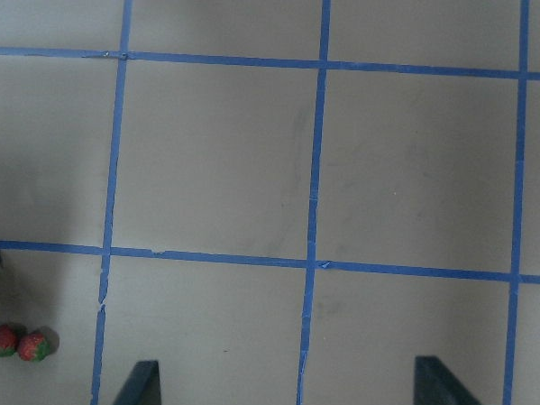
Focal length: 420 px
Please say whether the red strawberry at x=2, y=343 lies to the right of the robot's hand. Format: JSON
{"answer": false}

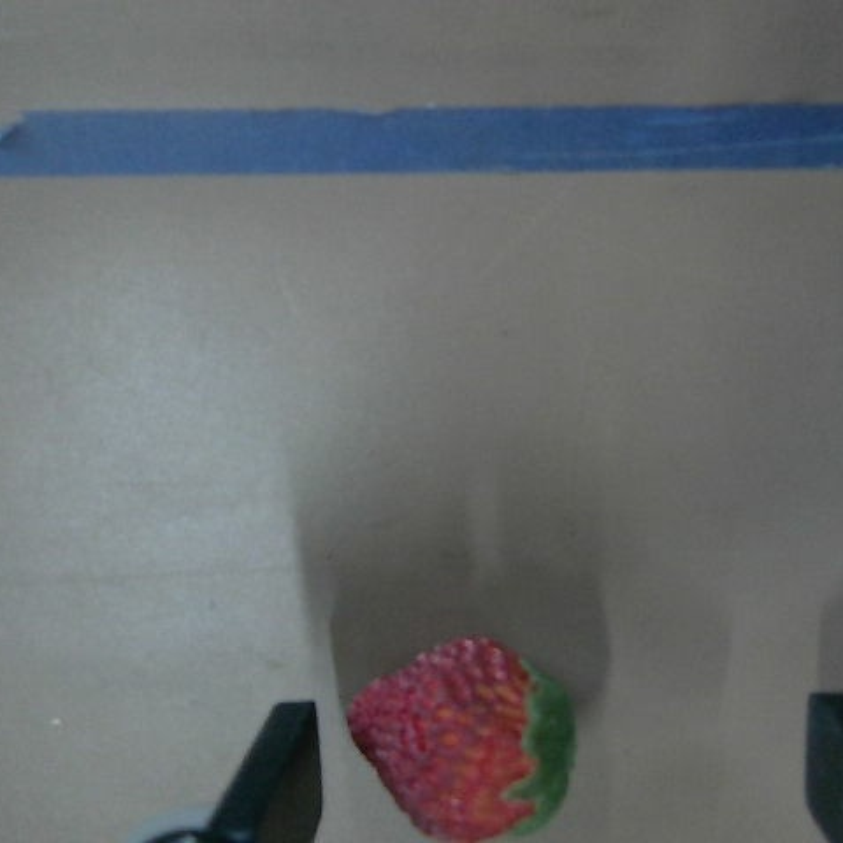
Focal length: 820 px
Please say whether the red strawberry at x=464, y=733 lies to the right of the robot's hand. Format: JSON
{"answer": false}

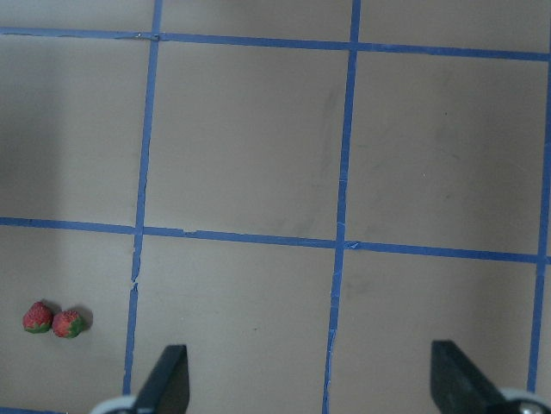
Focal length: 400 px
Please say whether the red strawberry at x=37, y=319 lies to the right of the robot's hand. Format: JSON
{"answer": false}

